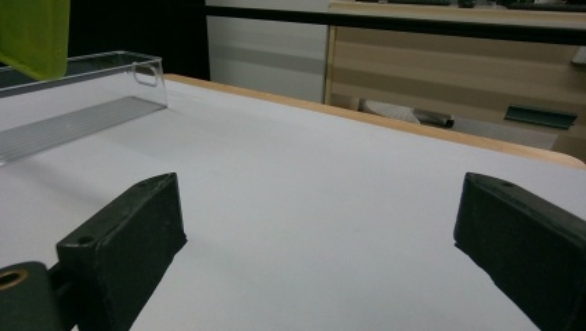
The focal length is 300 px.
**please estimate depth for pixel <22, 236>
[centimeters] Just the number.**
22.2

**Give the range difference of the case at pixel <33, 35> relative to pixel <513, 283>. [centimeters] Just the number.**
15.1

**What's the distance to pixel <347, 80> from the camera position in centimeters? Just the number.**
151.0

**For this photo, is pixel <241, 108> or pixel <145, 43> closer to the camera?**
pixel <241, 108>

**How far is pixel <104, 159> from me, looking through this camera in centimeters? Just the number.**
32.2

**Distance from camera to pixel <343, 291>: does it exceed 9 centimetres? (yes/no)**
yes

